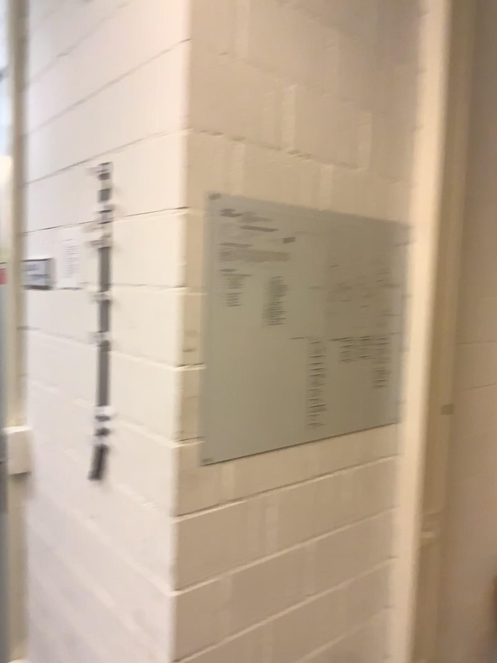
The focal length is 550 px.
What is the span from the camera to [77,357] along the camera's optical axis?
60.9 inches

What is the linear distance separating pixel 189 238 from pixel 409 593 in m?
1.16

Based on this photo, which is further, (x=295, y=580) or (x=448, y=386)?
(x=448, y=386)

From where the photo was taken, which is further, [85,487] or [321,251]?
[85,487]

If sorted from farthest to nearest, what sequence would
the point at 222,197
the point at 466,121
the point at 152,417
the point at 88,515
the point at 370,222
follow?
1. the point at 88,515
2. the point at 466,121
3. the point at 370,222
4. the point at 152,417
5. the point at 222,197

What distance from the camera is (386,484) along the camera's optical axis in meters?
1.44

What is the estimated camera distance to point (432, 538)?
1.52 m

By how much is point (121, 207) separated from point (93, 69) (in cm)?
48

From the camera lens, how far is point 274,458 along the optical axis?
1.18 meters

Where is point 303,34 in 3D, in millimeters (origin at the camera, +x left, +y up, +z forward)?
(-113, 594, 1126)

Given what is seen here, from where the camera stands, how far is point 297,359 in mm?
1189

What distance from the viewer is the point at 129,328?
1.22 metres

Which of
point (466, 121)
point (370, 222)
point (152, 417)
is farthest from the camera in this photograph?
point (466, 121)

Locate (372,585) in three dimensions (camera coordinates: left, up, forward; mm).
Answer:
(-327, -682, 1438)

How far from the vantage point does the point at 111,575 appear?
4.64 feet

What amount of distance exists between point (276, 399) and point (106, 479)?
1.72ft

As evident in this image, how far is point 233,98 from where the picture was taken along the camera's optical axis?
3.40ft

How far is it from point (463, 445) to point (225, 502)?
943 millimetres

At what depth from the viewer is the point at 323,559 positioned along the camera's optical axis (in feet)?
4.29

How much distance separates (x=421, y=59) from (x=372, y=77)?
20 centimetres

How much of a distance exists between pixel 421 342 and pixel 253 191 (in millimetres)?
674

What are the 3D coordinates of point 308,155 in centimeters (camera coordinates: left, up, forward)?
(-13, 36, 117)

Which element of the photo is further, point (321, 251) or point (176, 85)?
point (321, 251)
